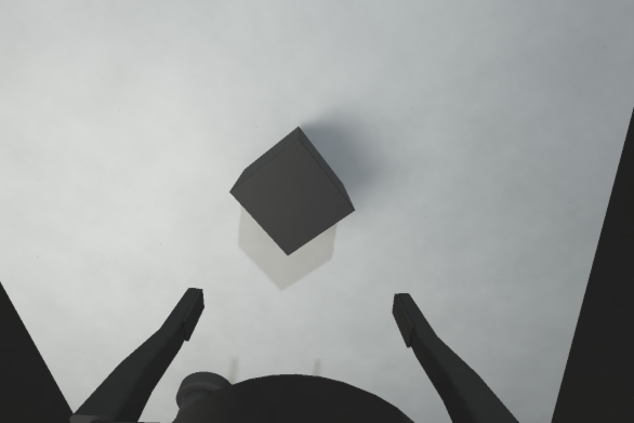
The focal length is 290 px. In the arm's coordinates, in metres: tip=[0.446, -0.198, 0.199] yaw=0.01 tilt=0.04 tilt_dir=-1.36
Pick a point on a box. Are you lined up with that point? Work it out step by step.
Box: at (292, 193)
Going straight down, the gripper lands at: (298, 210)
Offset right in the image ≈ -0.006 m
Offset up in the image ≈ 0.017 m
Image right, in the arm's axes = (cos(yaw), sin(yaw)) = (cos(0.01), sin(0.01)) = (1.000, 0.010)
Image up, in the arm's axes = (-sin(yaw), cos(yaw)) = (-0.010, 1.000)
Move = offset right · image right + offset up · image up = -0.006 · (1.000, 0.010) + 0.017 · (-0.010, 1.000) = (-0.006, 0.017) m
Target = tip + move = (0.446, -0.198) + (-0.006, 0.017) = (0.440, -0.181) m
Distance to move = √((-0.006)² + 0.017²) = 0.018 m
Lined up (within 0.02 m)? 0.018 < 0.02, so yes
